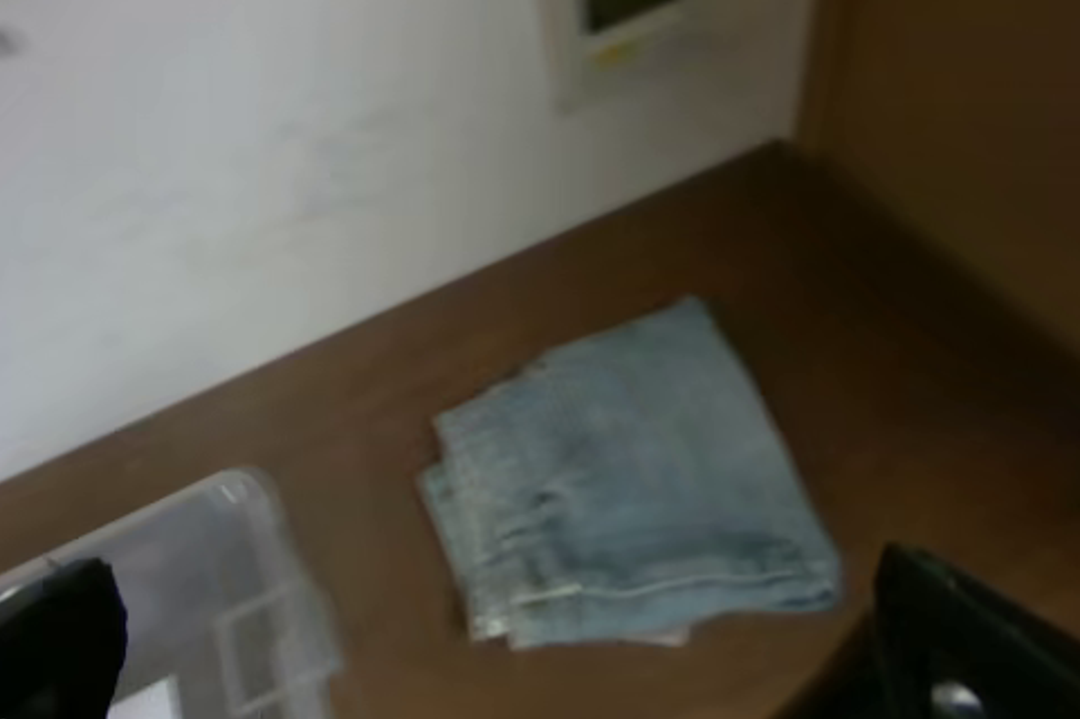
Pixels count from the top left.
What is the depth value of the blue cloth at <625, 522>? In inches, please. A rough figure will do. The depth is 19 inches.
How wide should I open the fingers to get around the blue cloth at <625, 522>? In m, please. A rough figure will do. I'd estimate 0.23 metres.
